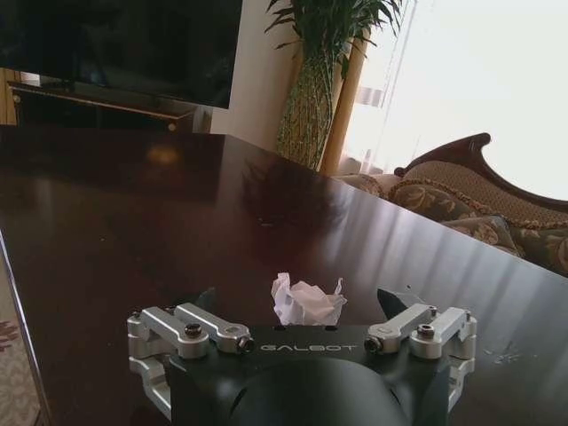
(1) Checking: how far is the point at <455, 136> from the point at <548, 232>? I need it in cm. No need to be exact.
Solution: 105cm
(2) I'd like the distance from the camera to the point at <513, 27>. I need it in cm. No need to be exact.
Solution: 182cm
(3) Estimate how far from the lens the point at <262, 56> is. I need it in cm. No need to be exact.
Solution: 256cm
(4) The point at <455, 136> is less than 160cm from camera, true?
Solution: no
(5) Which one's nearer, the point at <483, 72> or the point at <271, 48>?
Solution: the point at <483, 72>
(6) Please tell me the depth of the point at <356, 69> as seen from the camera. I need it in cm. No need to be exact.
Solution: 247cm
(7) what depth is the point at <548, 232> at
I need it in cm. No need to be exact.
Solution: 119cm
